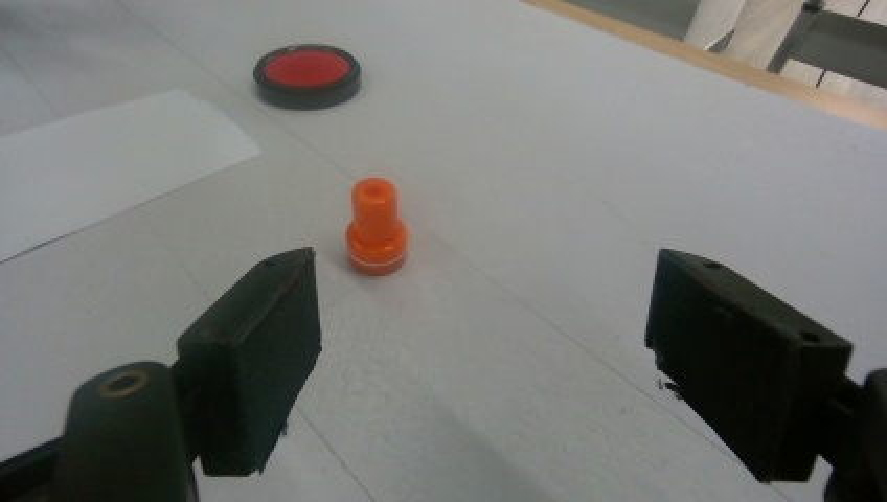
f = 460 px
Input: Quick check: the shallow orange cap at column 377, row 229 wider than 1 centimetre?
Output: Yes
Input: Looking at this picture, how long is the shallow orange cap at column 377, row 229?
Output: 4.0 centimetres
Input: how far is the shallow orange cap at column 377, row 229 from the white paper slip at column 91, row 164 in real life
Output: 17.3 centimetres
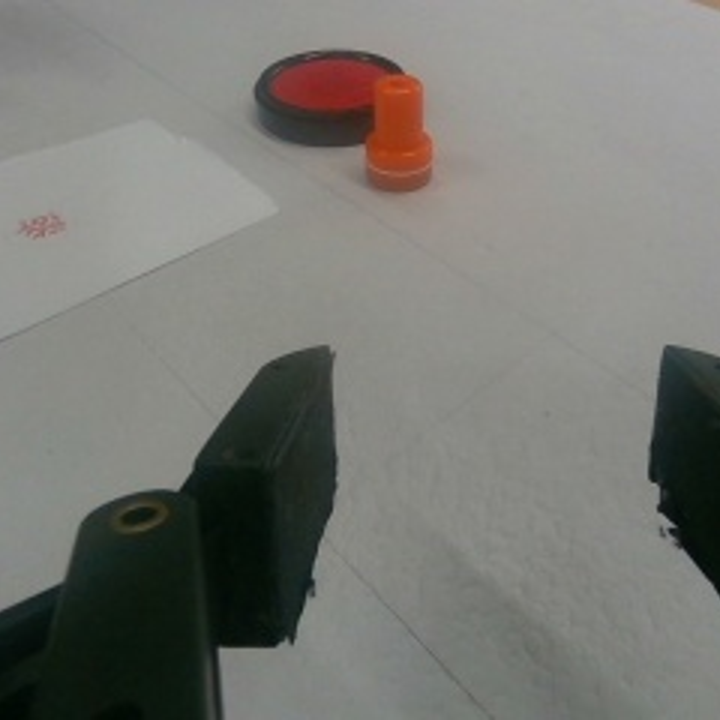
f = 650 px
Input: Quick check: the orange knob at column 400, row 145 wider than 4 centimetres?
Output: No
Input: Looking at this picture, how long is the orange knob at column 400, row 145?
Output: 4.0 centimetres
